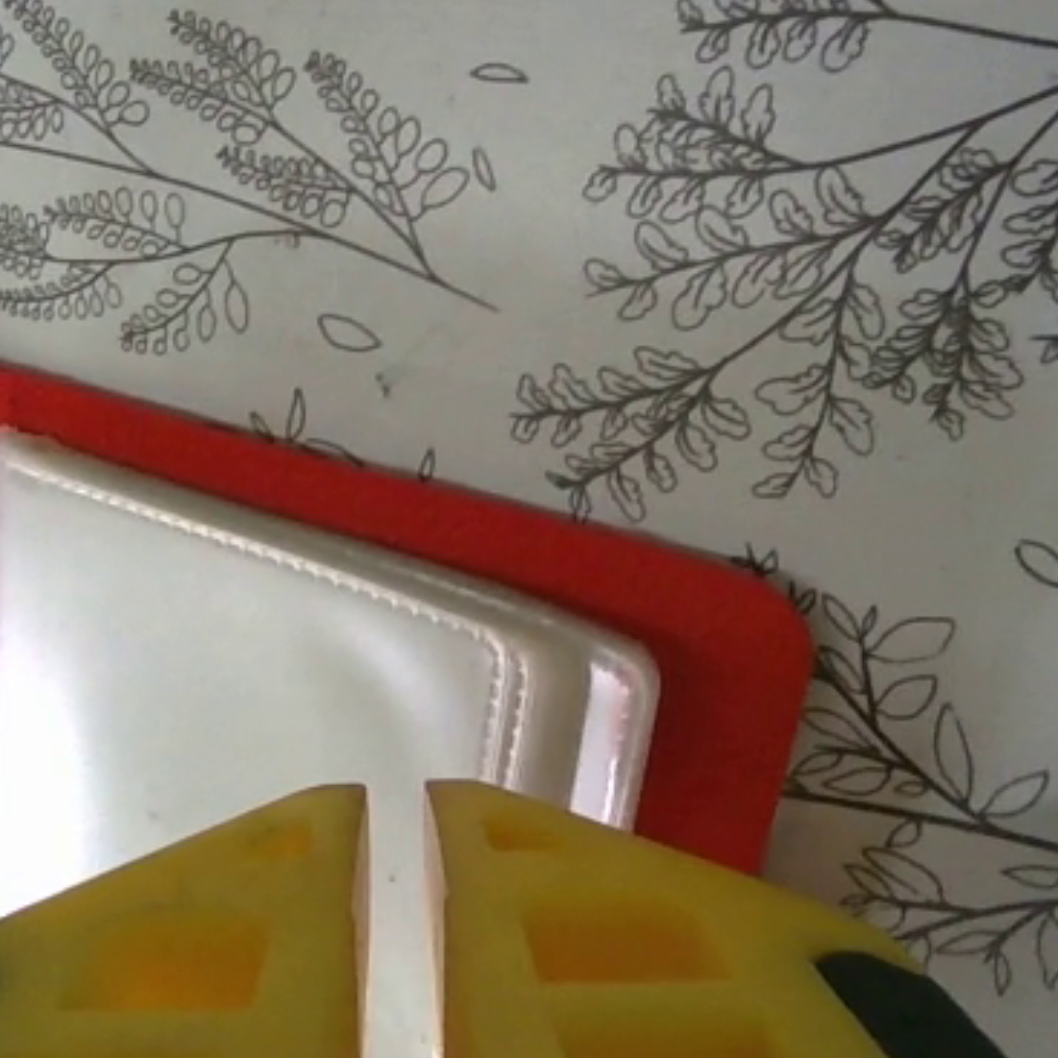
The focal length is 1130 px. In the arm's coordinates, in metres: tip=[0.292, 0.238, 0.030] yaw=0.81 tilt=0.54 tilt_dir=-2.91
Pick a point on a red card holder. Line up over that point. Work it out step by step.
Red card holder: pixel (730, 647)
Where the gripper would land: (446, 784)
Error right in the image ≈ 0.024 m
Error up in the image ≈ 0.014 m
Image right, in the arm's axes = (cos(yaw), sin(yaw)) = (cos(0.81), sin(0.81)) = (0.689, 0.724)
Image up, in the arm's axes = (-sin(yaw), cos(yaw)) = (-0.724, 0.689)
Move = error right × image right + error up × image up = 0.024 × (0.689, 0.724) + 0.014 × (-0.724, 0.689) = (0.006, 0.027) m
Goal = tip + move = (0.292, 0.238) + (0.006, 0.027) = (0.298, 0.265) m
Distance to move = √(0.006² + 0.027²) = 0.028 m
Lined up to begin with (within 0.02 m)? 0.028 ≥ 0.02, so no
